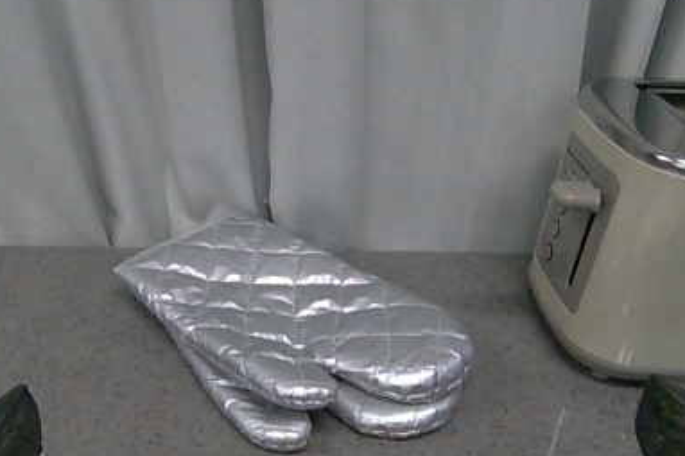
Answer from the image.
Q1. How far is the toaster near (684, 264) displaced sideways from the gripper fingers? (Unit: millimeters) No need to be exact. Return JSON. Use signs: + is right.
A1. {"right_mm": 265}

Q2. What is the projected distance from the fingertips to the toaster near (684, 264) along the approach direction? (Unit: millimeters) No need to be exact. Return JSON.
A2. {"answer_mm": 323}

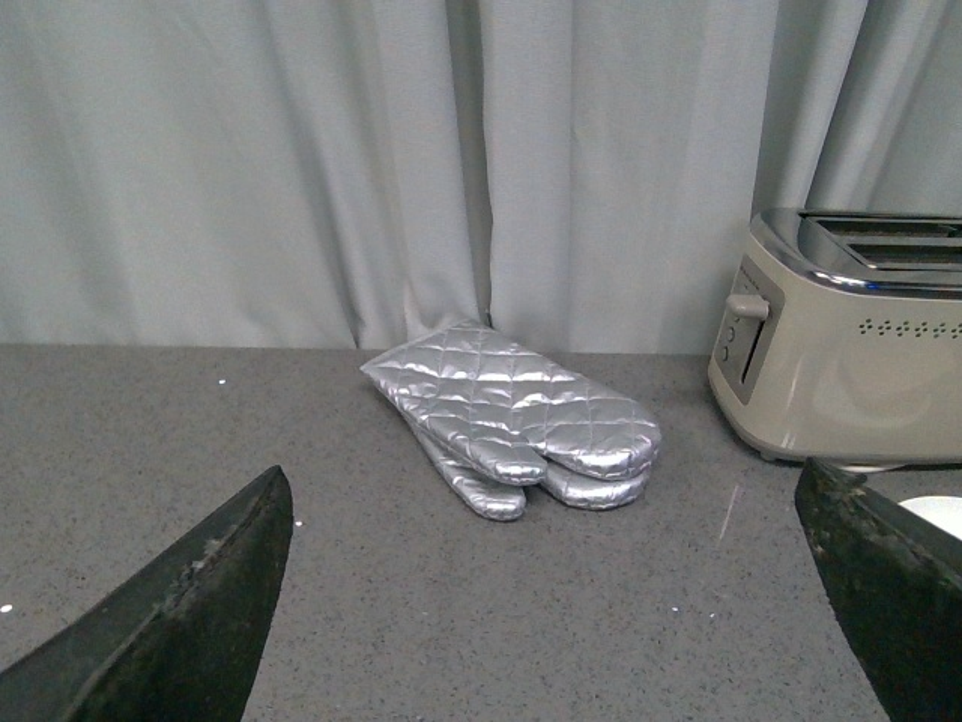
Q3. How far is the toaster near (836, 361) displaced sideways from the gripper fingers? (Unit: millimeters) No need to be exact. Return JSON. Positive means right.
A3. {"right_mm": 266}

Q4. What is the projected distance from the fingertips to the toaster near (836, 361) along the approach direction? (Unit: millimeters) No need to be exact. Return JSON.
A4. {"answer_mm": 323}

